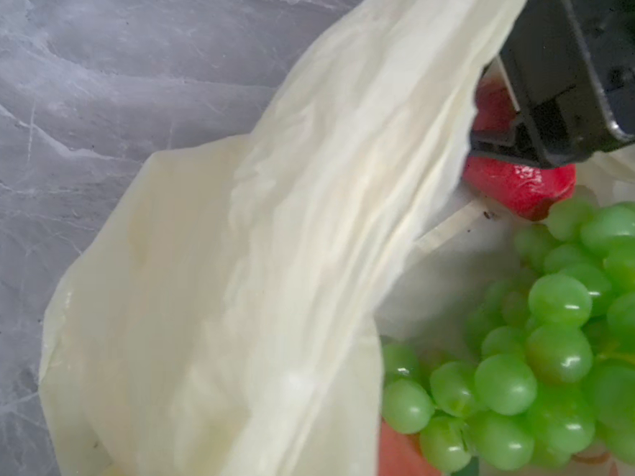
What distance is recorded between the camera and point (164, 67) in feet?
0.87

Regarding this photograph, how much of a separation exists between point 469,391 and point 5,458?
0.17 m

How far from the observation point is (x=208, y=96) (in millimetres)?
264

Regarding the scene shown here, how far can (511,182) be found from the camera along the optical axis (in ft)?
0.67

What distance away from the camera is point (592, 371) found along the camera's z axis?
168 mm

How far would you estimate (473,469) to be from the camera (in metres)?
0.20

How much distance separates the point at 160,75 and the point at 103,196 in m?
0.08

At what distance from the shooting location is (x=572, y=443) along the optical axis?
165 mm

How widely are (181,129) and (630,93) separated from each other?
0.613 ft

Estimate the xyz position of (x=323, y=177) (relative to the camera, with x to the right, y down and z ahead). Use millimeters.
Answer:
(0, -8, 67)

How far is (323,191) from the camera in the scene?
0.218 feet

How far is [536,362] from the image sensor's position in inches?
6.73

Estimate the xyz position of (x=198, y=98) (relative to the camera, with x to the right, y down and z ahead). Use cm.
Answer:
(-6.7, -7.3, 26.1)

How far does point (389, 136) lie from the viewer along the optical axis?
72 mm

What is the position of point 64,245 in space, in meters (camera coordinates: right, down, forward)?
(-0.113, 0.003, 0.199)

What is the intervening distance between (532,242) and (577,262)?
25 millimetres
